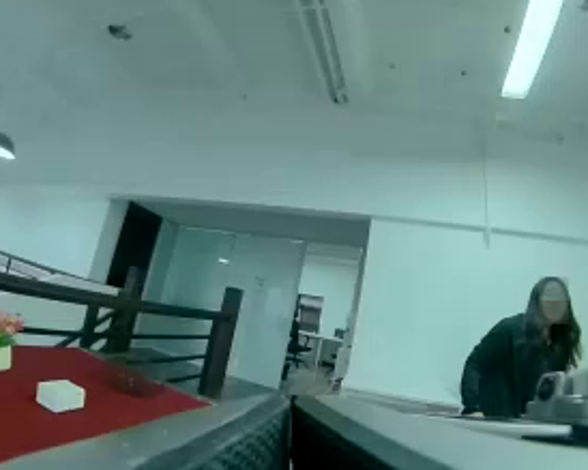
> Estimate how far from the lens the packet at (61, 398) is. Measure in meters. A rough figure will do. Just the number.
0.72
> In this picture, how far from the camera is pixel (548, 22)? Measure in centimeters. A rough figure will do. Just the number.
138
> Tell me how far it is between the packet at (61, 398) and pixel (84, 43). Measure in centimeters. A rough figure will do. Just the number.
442
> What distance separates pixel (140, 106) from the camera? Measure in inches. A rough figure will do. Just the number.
175
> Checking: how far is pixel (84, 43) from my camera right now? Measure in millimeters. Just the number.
3341
